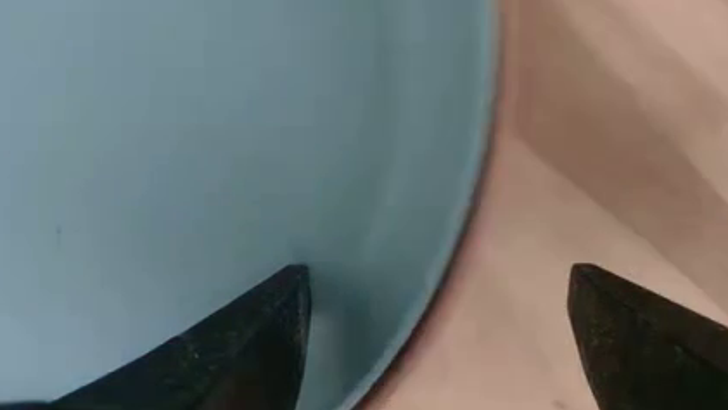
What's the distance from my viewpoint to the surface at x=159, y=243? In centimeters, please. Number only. 12.8
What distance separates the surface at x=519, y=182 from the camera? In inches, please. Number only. 4.6
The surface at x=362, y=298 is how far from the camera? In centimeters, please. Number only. 12.7
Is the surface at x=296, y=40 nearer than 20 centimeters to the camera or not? yes
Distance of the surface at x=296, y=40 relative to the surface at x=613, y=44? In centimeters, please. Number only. 6.3
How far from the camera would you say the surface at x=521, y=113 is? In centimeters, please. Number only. 11.3
